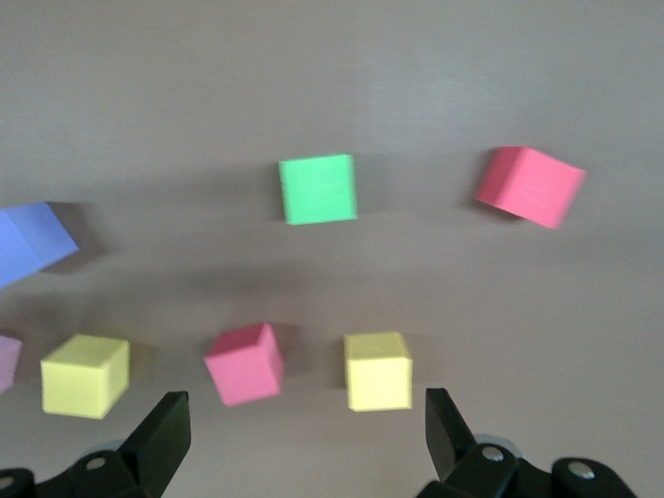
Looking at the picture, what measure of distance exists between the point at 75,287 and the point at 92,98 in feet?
0.684

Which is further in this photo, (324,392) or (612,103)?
(324,392)

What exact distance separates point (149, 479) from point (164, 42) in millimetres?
396

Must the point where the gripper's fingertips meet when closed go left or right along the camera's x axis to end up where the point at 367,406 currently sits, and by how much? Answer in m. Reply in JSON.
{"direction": "right", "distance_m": 0.046}

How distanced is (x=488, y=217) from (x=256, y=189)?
250 mm

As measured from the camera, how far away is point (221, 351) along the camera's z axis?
0.424m

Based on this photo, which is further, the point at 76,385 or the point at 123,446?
the point at 76,385

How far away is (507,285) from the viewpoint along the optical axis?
0.455 m

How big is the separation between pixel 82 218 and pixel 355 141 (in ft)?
0.998

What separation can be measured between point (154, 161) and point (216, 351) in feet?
0.688

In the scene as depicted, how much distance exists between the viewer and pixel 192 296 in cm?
45.5

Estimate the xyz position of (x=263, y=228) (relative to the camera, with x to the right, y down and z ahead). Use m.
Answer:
(-0.077, -0.024, 0.435)

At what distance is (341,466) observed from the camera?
519 mm

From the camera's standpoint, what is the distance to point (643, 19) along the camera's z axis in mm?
385

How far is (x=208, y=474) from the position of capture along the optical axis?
1.706 ft

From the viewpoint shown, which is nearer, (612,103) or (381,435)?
(612,103)

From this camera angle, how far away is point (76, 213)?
429mm

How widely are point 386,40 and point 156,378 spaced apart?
0.456 m

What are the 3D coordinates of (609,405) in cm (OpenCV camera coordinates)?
(34.4, 19.4, 49.8)

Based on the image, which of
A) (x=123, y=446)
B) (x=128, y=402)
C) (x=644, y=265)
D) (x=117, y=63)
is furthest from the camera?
(x=128, y=402)

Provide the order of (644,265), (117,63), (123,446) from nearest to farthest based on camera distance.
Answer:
1. (123,446)
2. (117,63)
3. (644,265)

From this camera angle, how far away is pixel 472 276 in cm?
45.2

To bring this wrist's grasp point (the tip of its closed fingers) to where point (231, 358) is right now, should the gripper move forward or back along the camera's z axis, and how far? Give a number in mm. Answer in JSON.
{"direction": "forward", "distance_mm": 248}

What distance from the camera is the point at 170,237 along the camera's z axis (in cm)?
43.7

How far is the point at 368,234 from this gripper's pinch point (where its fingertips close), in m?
0.289

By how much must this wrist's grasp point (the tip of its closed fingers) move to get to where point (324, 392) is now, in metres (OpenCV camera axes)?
(-0.002, 0.114, 0.326)

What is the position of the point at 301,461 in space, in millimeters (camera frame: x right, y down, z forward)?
(-43, 272, 515)
